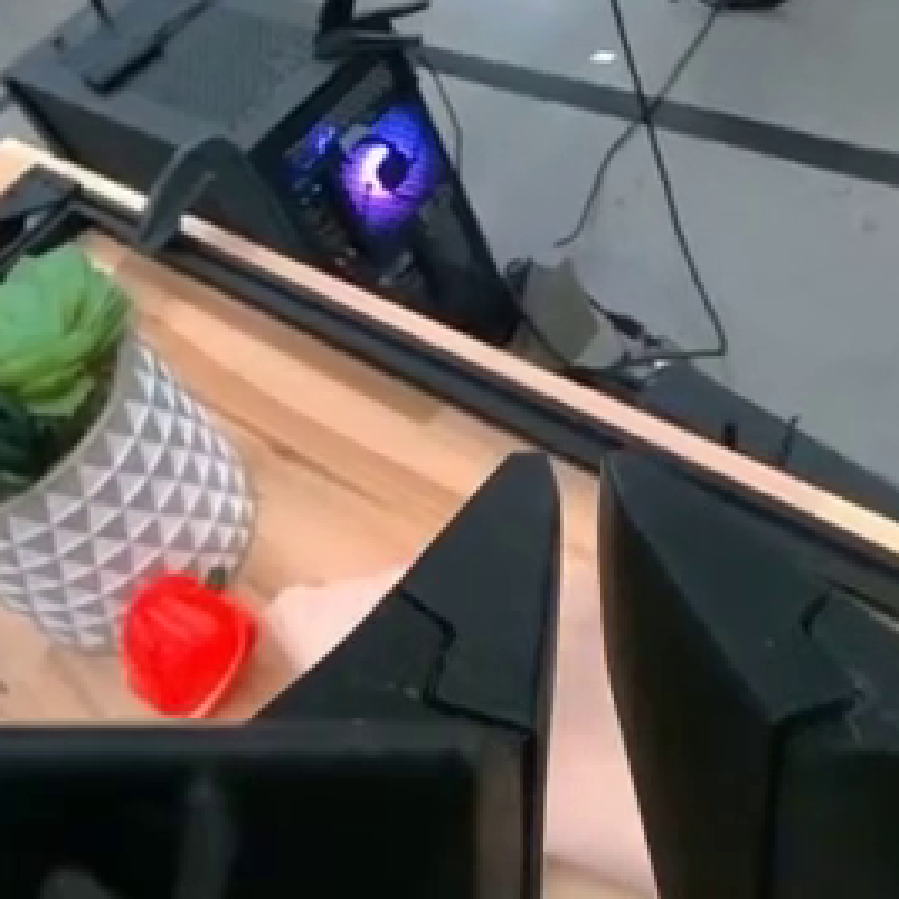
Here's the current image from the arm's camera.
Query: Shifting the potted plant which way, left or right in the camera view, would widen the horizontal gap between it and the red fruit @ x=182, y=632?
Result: Left.
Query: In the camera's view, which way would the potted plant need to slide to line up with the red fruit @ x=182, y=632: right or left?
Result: Right.
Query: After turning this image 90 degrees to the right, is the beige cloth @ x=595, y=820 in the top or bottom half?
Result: Bottom.
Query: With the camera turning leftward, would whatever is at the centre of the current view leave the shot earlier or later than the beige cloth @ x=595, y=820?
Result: Later.
